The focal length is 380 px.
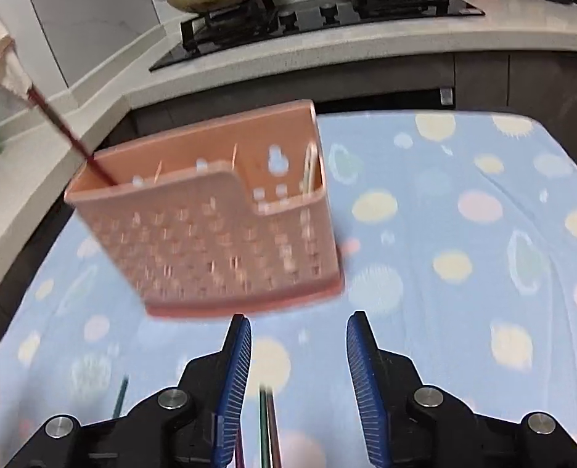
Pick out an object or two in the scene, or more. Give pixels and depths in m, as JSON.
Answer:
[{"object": "pale spoon", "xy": [308, 170], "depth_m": 0.283}, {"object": "blue spotted tablecloth", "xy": [510, 249], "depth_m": 0.295}]

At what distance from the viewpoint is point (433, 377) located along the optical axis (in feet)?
0.776

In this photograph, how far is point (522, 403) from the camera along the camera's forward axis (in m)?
0.202

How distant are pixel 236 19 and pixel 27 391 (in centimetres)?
91.6

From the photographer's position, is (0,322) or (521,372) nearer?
(521,372)

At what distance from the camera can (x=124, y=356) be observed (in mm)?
305

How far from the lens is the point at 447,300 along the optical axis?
278 mm

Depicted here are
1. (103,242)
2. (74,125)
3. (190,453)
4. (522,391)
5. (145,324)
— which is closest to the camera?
(190,453)

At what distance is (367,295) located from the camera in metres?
0.301

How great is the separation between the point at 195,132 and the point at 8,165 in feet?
2.081

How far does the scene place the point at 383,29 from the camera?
63.6 cm

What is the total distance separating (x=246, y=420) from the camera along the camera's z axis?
0.246 metres

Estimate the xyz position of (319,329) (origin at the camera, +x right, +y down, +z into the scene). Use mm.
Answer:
(24, 74, 288)

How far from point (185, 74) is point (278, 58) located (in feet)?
0.619

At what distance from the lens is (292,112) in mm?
257

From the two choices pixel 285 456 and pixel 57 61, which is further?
pixel 57 61

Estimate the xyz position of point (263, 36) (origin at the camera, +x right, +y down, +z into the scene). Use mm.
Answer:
(-56, -426, 748)

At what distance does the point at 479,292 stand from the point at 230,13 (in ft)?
2.962
